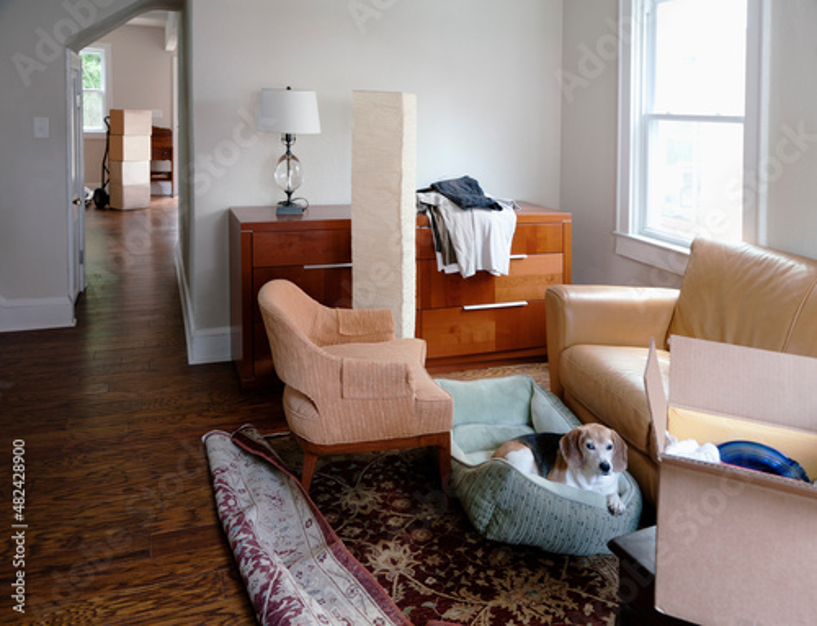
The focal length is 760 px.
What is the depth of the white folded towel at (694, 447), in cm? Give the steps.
Edges: (665, 443), (720, 457)
Physical size ≈ 11.4 cm
Size in pixels = √((720 − 665)² + (457 − 443)²) = 57 px
Distance = focal length × physical size / size in pixels = 760 × 11.4 / 57 = 152.0 cm
